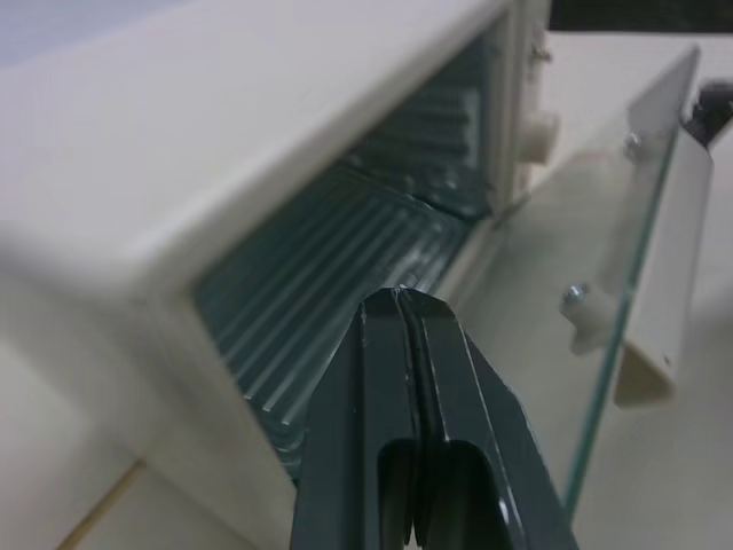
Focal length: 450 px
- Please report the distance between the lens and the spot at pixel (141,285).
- That's 8.3 cm.
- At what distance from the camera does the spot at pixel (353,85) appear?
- That's 12.7 cm.
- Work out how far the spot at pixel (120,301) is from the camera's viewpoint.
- Estimated at 8.6 cm.
